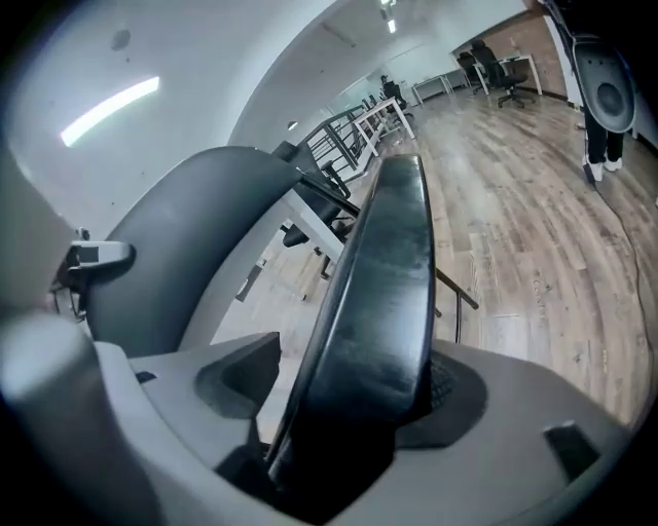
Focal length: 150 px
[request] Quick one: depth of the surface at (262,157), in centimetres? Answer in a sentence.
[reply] The estimated depth of the surface at (262,157) from the camera is 29.6 centimetres.
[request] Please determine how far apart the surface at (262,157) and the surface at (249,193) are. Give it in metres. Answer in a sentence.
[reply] The actual distance between the surface at (262,157) and the surface at (249,193) is close to 0.103 metres.
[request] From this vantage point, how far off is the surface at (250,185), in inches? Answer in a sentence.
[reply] Along the camera's viewing axis, the surface at (250,185) is 10.7 inches out.
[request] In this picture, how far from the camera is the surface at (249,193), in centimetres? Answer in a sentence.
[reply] Measured from the camera, the surface at (249,193) is 27.1 centimetres away.
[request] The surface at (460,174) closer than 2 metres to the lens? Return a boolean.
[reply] True
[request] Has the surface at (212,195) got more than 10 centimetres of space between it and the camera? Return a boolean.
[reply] True
